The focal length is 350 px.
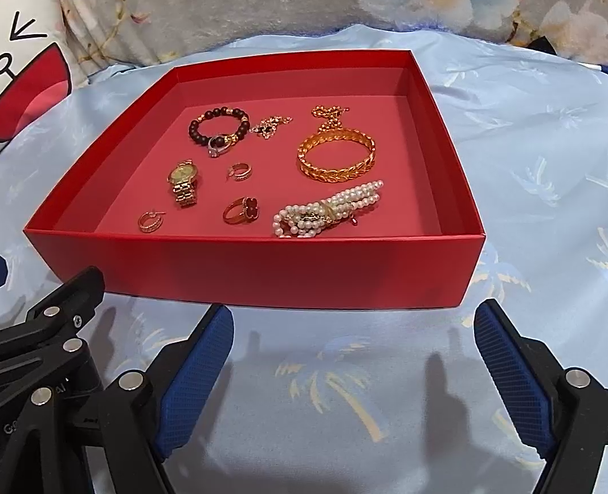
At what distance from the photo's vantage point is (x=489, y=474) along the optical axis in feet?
0.331

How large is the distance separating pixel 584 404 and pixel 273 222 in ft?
0.574

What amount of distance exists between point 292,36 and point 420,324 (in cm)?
42.9

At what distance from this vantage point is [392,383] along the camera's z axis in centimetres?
13.6

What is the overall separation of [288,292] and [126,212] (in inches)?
5.99

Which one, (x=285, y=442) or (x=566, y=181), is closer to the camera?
(x=285, y=442)

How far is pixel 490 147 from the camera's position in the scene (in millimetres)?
238

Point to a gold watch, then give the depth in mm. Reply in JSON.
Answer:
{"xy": [183, 181], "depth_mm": 231}

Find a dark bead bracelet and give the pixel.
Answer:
(217, 129)

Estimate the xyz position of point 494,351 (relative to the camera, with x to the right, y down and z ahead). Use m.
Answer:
(0.053, 0.031, 0.088)

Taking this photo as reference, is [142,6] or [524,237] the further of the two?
[142,6]

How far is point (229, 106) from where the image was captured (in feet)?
1.094

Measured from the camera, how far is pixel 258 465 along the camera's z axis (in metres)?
0.119

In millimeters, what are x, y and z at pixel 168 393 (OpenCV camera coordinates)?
(-33, 34, 74)

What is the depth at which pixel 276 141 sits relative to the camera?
10.93 inches

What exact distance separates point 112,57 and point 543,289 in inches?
26.79

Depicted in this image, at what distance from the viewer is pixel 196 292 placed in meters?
0.169

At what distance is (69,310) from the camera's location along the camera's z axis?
0.372 feet

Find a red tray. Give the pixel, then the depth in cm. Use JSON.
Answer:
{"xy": [260, 268], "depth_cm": 14.7}

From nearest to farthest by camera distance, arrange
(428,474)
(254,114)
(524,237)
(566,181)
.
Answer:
1. (428,474)
2. (524,237)
3. (566,181)
4. (254,114)

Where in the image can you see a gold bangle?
(335, 156)
